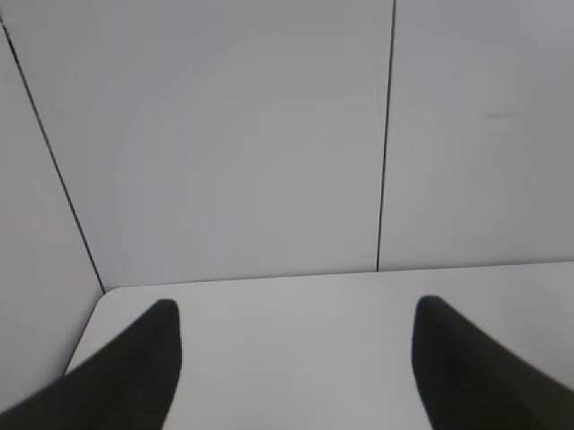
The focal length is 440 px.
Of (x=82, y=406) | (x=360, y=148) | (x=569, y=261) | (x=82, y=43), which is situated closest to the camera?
(x=82, y=406)

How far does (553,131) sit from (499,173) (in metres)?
0.08

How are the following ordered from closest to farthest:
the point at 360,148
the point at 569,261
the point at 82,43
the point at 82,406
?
the point at 82,406 → the point at 82,43 → the point at 360,148 → the point at 569,261

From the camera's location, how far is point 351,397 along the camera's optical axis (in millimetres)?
479

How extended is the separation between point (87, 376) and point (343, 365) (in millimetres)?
471

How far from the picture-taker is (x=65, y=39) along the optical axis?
0.46 meters

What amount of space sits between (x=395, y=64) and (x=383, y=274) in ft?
0.96

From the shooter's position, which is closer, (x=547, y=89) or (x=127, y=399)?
(x=127, y=399)

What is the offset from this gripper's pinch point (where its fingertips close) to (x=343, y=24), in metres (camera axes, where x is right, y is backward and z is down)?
(0.057, -0.344, -0.219)

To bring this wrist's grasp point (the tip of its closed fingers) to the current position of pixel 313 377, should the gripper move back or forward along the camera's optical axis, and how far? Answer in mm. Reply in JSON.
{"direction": "forward", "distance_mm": 382}

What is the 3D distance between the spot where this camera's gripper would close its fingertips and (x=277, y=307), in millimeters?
485

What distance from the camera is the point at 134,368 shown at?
89mm

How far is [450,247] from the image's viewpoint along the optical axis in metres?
0.64

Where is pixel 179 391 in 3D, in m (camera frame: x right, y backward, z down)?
(-0.121, -0.499, 0.216)

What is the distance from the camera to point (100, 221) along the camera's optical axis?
59.4 cm

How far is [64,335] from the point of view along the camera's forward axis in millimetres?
568

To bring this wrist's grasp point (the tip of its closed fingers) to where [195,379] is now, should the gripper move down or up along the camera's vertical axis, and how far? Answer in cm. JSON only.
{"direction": "down", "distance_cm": 17.1}

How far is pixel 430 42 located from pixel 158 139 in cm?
32.6

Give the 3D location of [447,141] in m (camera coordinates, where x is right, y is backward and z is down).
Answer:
(0.197, -0.543, -0.072)

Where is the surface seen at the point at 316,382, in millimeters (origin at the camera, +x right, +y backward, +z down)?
(33, -497, 204)

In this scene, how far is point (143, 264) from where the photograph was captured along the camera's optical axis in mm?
638

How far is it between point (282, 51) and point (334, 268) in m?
0.32

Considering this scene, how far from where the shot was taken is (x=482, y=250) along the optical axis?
0.64m

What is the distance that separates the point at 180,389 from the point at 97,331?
6.18 inches

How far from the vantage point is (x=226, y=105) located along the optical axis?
50.7 cm

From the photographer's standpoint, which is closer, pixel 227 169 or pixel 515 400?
pixel 515 400

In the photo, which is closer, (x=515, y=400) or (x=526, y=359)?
(x=515, y=400)
